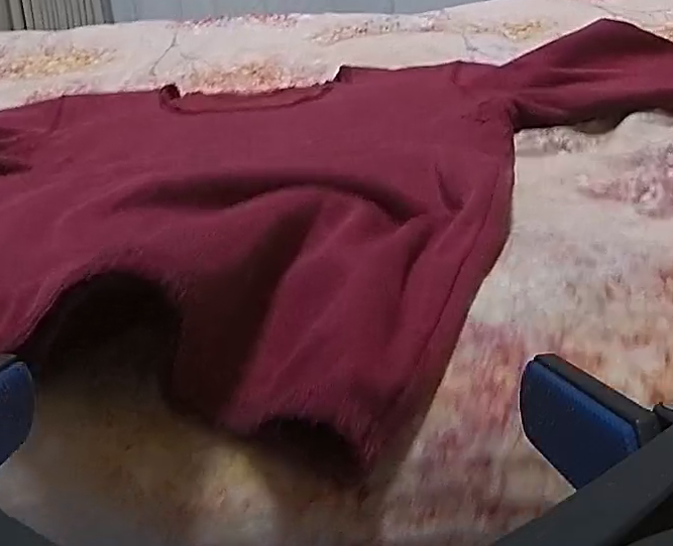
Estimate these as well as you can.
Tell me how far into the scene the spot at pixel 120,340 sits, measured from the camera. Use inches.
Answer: The spot at pixel 120,340 sits about 10.5 in away.
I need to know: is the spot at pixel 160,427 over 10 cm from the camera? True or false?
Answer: True
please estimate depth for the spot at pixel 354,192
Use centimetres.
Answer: The spot at pixel 354,192 sits about 34.8 cm away.
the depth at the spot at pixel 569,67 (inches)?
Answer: 21.1 in from the camera.
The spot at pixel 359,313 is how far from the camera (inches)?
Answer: It's about 9.9 in away.
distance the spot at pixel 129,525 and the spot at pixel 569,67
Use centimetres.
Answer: I get 45.6 cm.
